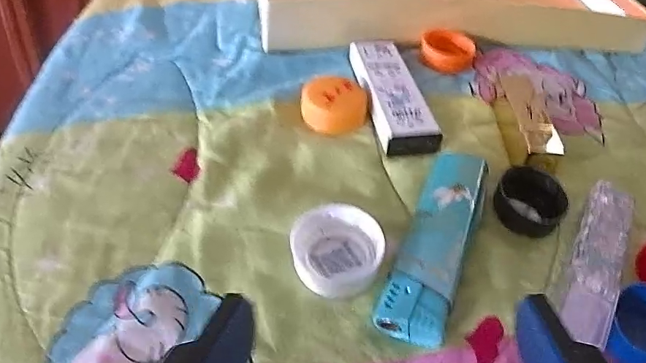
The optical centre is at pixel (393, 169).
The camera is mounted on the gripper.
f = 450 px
(1) Find the orange lid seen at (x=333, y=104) in the camera frame (x right, y up, z backward) and report its coordinates in centimeters.
Solution: (-2.4, 3.3, -19.3)
